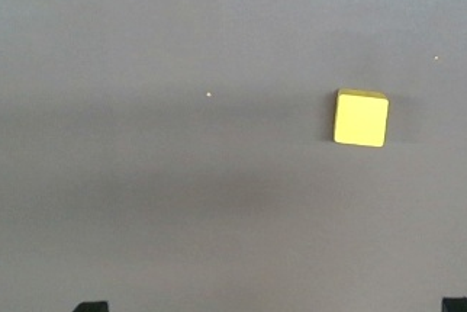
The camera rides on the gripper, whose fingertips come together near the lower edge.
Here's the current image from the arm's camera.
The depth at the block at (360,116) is 56.4 cm.
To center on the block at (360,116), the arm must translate right.
